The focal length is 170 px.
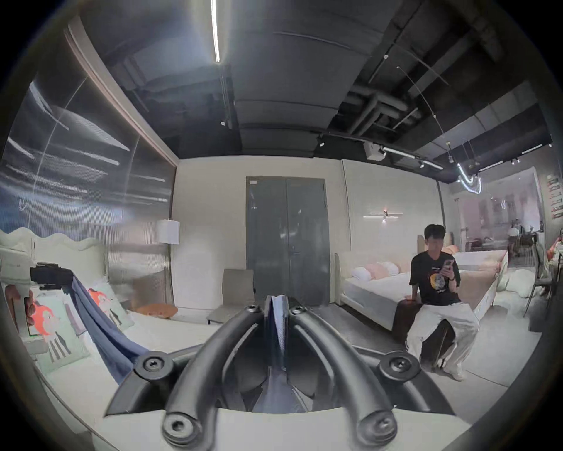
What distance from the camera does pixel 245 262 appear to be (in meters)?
2.655

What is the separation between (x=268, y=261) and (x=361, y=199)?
2153 mm

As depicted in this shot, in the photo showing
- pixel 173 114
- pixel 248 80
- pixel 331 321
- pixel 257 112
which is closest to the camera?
pixel 248 80

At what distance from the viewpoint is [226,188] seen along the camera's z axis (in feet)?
9.030

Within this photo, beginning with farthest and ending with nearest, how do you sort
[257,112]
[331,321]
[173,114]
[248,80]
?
[173,114], [331,321], [257,112], [248,80]

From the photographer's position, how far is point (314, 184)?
297.2 centimetres

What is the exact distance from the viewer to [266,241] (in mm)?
2746

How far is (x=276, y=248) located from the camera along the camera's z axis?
2757 mm

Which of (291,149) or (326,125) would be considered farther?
(291,149)

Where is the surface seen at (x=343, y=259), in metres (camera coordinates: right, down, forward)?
(1.053, 0.552, 2.665)

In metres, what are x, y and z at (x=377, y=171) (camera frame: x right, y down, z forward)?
(2.145, -1.235, 3.193)

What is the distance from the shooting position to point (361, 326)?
1.742 m

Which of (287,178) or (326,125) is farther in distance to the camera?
(287,178)

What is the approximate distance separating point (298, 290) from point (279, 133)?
8.490 feet

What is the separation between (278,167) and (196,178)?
4.994 ft

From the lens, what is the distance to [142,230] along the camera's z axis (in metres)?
1.725

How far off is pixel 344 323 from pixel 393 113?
150.97 inches

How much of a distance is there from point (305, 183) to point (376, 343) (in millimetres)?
2682

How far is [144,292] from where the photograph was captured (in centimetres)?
160.4

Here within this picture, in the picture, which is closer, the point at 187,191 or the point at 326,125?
the point at 326,125

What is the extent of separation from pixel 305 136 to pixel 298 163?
2.139 feet

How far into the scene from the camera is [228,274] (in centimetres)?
182.1

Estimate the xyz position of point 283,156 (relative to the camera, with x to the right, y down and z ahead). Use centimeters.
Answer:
(3.9, -131.1, 294.6)
